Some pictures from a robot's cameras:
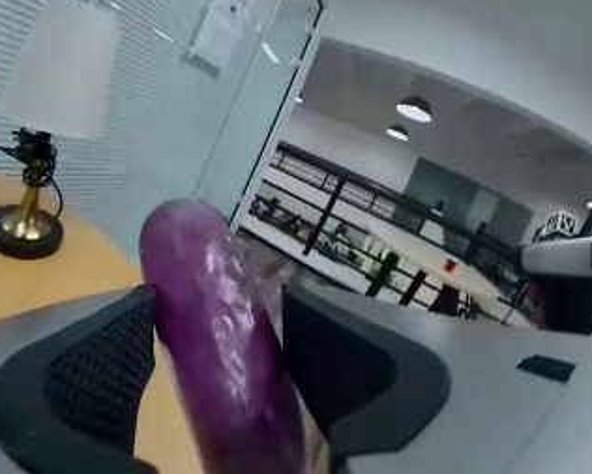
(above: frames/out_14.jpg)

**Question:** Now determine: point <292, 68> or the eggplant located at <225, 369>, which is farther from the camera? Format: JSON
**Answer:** {"value": "point <292, 68>"}

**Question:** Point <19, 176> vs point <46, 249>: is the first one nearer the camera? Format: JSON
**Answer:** {"value": false}

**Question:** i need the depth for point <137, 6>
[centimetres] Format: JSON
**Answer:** {"value_cm": 63.7}

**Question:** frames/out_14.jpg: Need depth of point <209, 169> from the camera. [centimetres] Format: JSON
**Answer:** {"value_cm": 173.6}

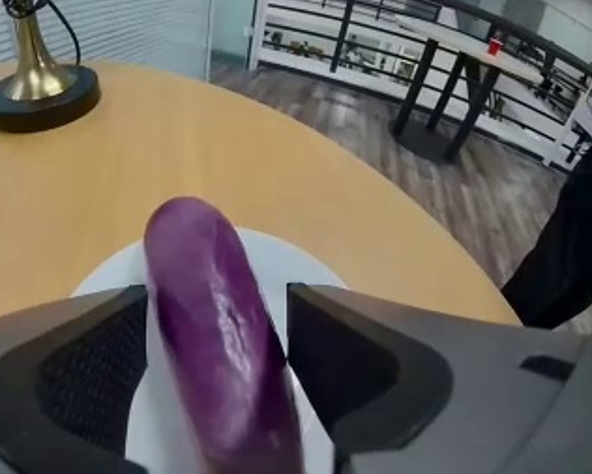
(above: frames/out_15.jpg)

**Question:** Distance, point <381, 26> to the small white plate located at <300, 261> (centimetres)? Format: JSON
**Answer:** {"value_cm": 295.2}

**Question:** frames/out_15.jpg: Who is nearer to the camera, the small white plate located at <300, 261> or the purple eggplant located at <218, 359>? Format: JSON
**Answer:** {"value": "purple eggplant"}

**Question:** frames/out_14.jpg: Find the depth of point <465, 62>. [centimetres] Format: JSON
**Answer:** {"value_cm": 220.4}

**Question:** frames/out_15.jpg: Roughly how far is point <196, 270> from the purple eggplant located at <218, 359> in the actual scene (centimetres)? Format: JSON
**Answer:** {"value_cm": 3.1}

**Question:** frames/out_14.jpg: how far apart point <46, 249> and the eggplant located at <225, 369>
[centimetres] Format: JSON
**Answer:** {"value_cm": 43.2}

